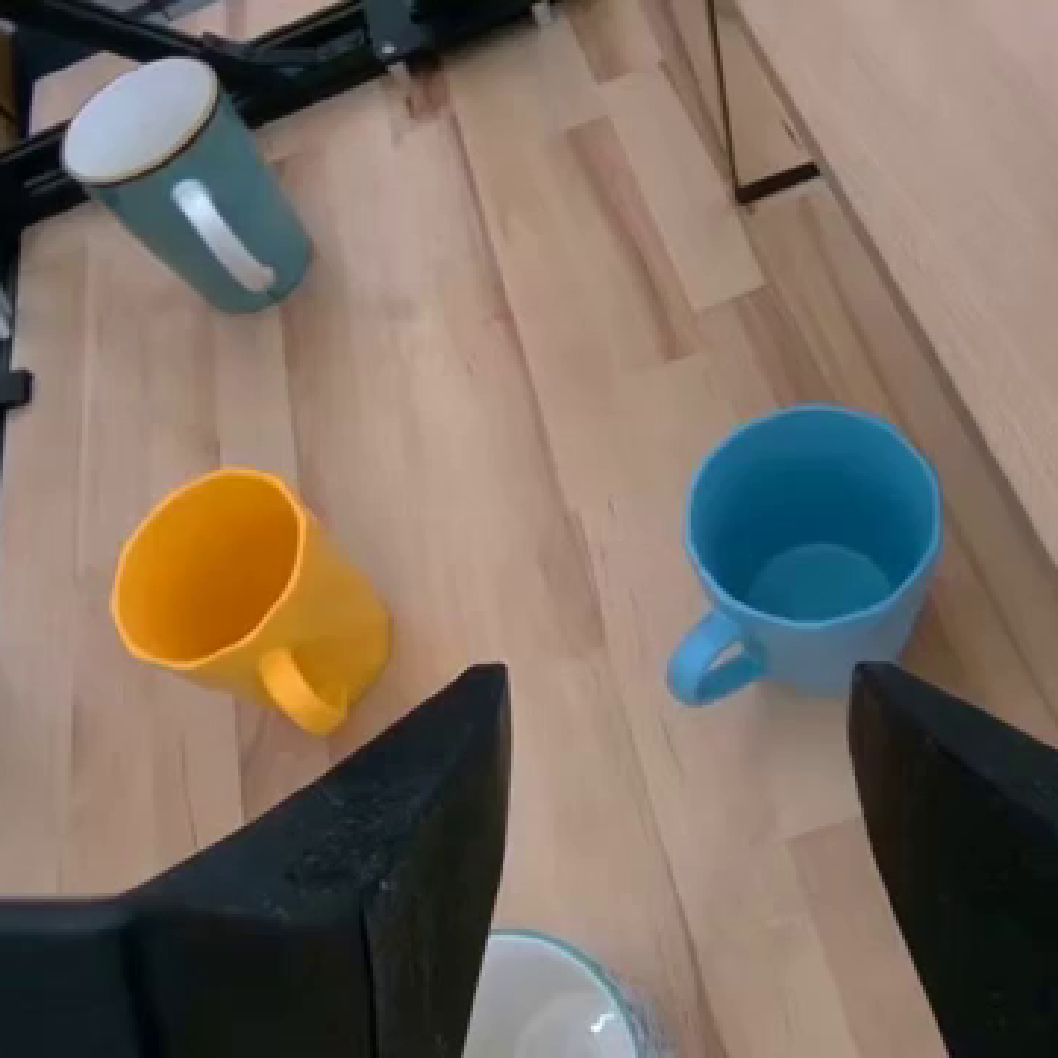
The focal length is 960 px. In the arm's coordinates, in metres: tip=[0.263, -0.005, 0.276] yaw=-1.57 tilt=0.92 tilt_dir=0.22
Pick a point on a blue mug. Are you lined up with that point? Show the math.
Blue mug: pixel (815, 498)
Spot straight below the gripper: (833, 972)
Offset right in the picture ≈ 0.015 m
Offset up in the picture ≈ 0.170 m
Picture right, in the arm's axes = (cos(yaw), sin(yaw)) = (cos(-1.57), sin(-1.57)) = (0.001, -1.000)
Picture up, in the arm's axes = (-sin(yaw), cos(yaw)) = (1.000, 0.001)
Move = offset right × picture right + offset up × picture up = 0.015 × (0.001, -1.000) + 0.170 × (1.000, 0.001) = (0.170, -0.015) m
Goal = tip + move = (0.263, -0.005) + (0.170, -0.015) = (0.433, -0.020) m
Length of the move = √(0.170² + (-0.015)²) = 0.171 m
Lined up (within 0.02 m)? 0.171 ≥ 0.02, so no
